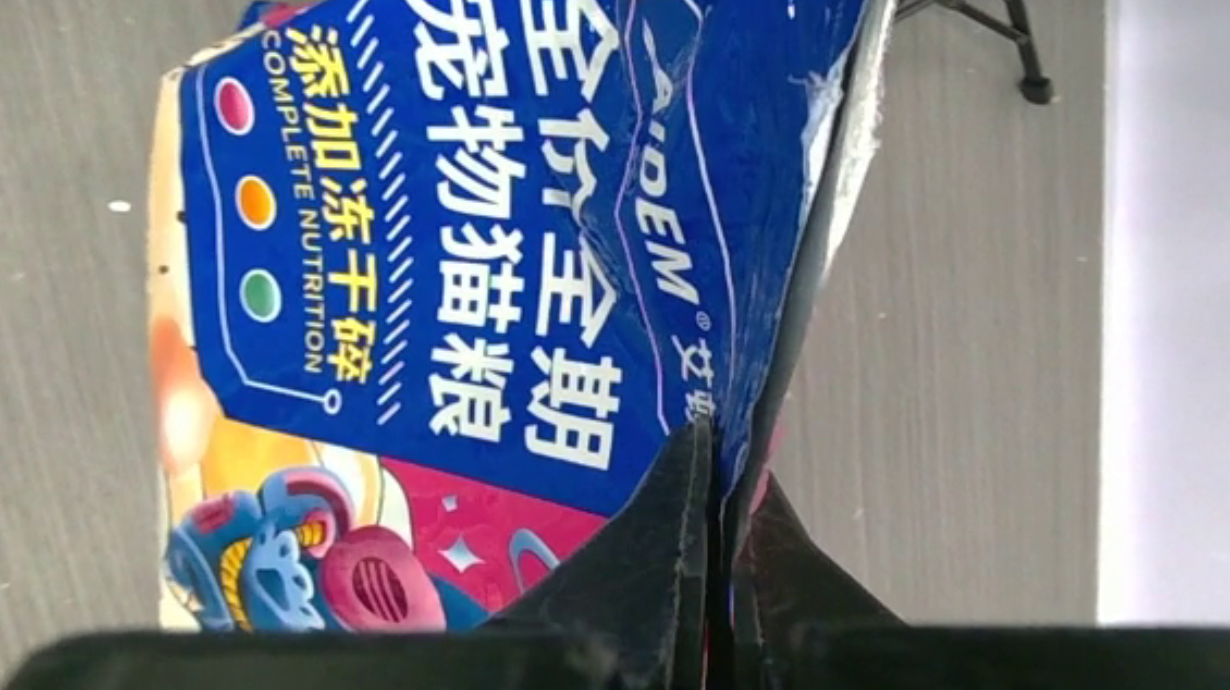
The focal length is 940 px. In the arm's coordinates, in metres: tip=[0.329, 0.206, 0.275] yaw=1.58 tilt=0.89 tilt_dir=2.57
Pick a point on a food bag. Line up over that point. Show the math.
Food bag: at (499, 166)
Going straight down, the gripper lands at: (358, 315)
Gap right in the picture ≈ -0.021 m (measured parallel to the ground, though from here the point appears right of the landing spot)
Gap up in the picture ≈ 0.049 m
Picture right, in the arm's axes = (cos(yaw), sin(yaw)) = (cos(1.58), sin(1.58)) = (-0.009, 1.000)
Picture up, in the arm's axes = (-sin(yaw), cos(yaw)) = (-1.000, -0.009)
Move = gap right × picture right + gap up × picture up = -0.021 × (-0.009, 1.000) + 0.049 × (-1.000, -0.009) = (-0.049, -0.021) m
Goal = tip + move = (0.329, 0.206) + (-0.049, -0.021) = (0.280, 0.185) m
Distance to move = √((-0.049)² + (-0.021)²) = 0.053 m
Already lined up (within 0.02 m)? 0.053 ≥ 0.02, so no
